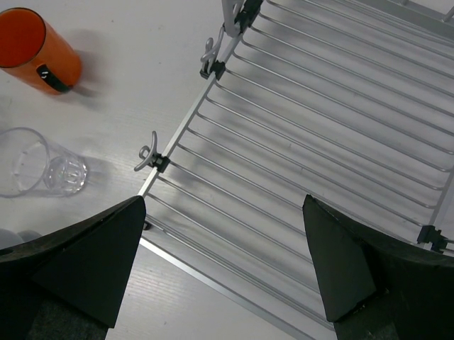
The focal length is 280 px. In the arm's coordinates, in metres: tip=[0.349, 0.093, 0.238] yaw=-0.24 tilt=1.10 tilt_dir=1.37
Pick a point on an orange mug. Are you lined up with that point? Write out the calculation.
Orange mug: at (45, 70)
Spot straight below the gripper: (245, 219)
Error right in the image ≈ -0.252 m
Error up in the image ≈ 0.187 m
Image right, in the arm's axes = (cos(yaw), sin(yaw)) = (cos(-0.24), sin(-0.24)) = (0.971, -0.238)
Image up, in the arm's axes = (-sin(yaw), cos(yaw)) = (0.238, 0.971)
Move = error right × image right + error up × image up = -0.252 × (0.971, -0.238) + 0.187 × (0.238, 0.971) = (-0.200, 0.242) m
New position = tip + move = (0.349, 0.093) + (-0.200, 0.242) = (0.149, 0.335) m
Length of the move = √((-0.200)² + 0.242²) = 0.314 m
Lined up (within 0.02 m)? 0.314 ≥ 0.02, so no
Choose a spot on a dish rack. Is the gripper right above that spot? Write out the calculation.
Dish rack: at (327, 105)
Spot straight below the gripper: (245, 219)
Error right in the image ≈ 0.118 m
Error up in the image ≈ 0.159 m
Image right, in the arm's axes = (cos(yaw), sin(yaw)) = (cos(-0.24), sin(-0.24)) = (0.971, -0.238)
Image up, in the arm's axes = (-sin(yaw), cos(yaw)) = (0.238, 0.971)
Move = error right × image right + error up × image up = 0.118 × (0.971, -0.238) + 0.159 × (0.238, 0.971) = (0.152, 0.126) m
New position = tip + move = (0.349, 0.093) + (0.152, 0.126) = (0.501, 0.219) m
Length of the move = √(0.152² + 0.126²) = 0.197 m
Lined up (within 0.02 m)? 0.197 ≥ 0.02, so no
